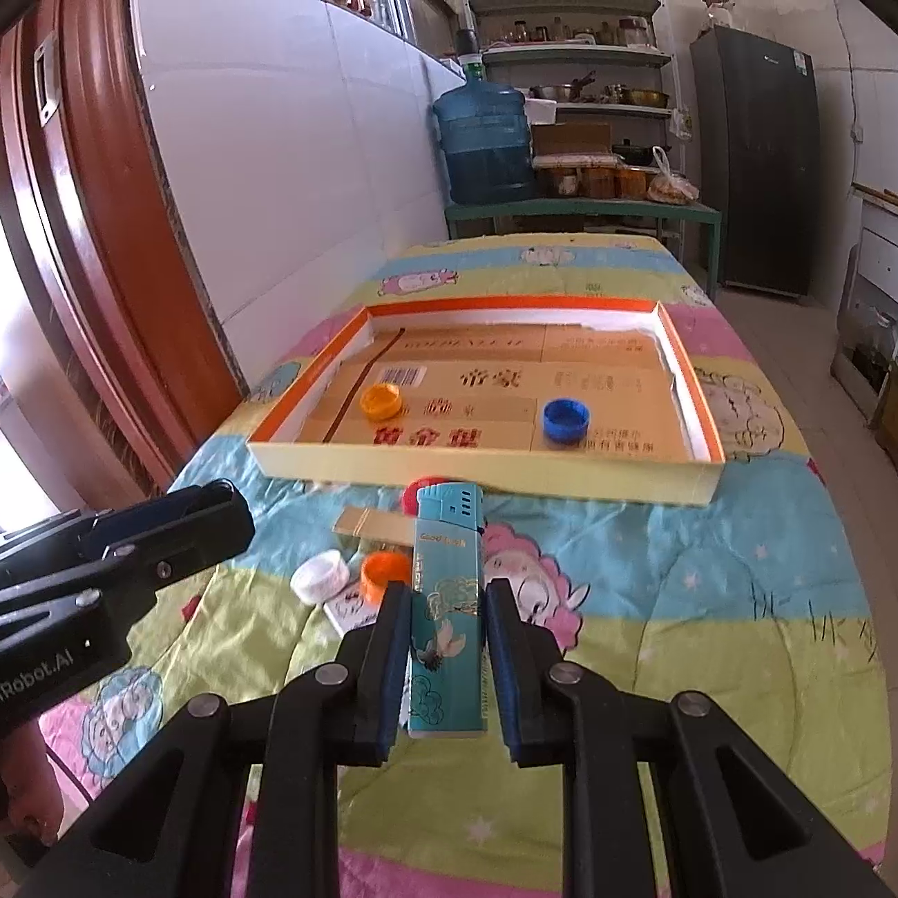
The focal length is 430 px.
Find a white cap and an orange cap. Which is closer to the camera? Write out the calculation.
White cap: at (318, 578), depth ≈ 20.6 cm
Orange cap: at (382, 402), depth ≈ 31.6 cm
Compare the depths: 20.6 < 31.6
Answer: white cap
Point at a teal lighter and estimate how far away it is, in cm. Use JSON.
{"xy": [449, 606], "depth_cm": 11.7}
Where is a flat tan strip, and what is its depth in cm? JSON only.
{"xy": [375, 526], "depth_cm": 22.2}
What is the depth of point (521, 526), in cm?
22.6
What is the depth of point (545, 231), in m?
1.655
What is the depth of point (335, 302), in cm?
56.3
